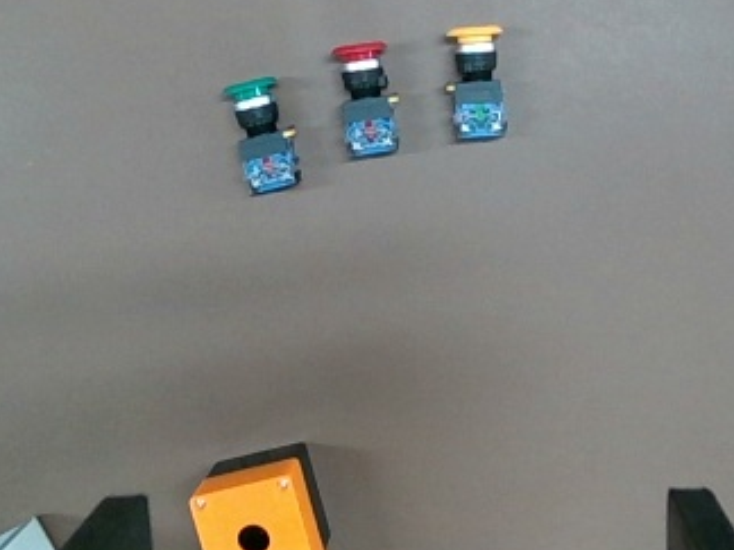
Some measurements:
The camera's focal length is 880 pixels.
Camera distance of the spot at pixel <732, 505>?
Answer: 65.5 cm
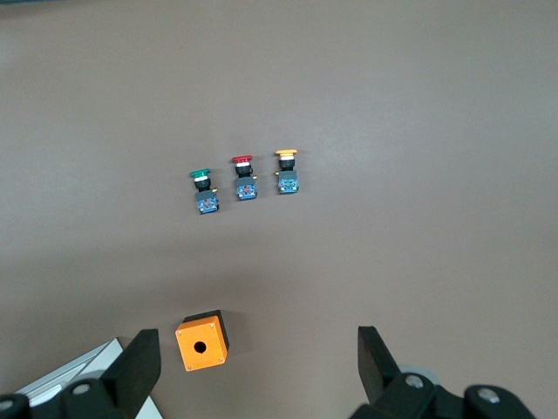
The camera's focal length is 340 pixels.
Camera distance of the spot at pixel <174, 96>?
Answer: 62.1 cm
